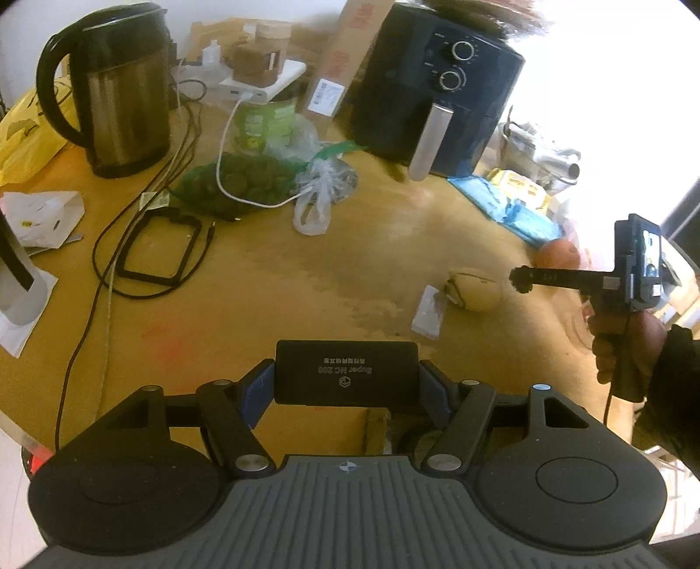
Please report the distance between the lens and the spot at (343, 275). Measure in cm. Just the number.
38.4

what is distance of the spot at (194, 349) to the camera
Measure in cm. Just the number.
29.1

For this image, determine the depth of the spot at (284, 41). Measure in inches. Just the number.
13.1

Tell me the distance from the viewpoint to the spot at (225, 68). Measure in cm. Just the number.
58.0

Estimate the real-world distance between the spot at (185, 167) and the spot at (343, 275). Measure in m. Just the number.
0.298

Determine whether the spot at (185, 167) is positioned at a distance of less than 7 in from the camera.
No.

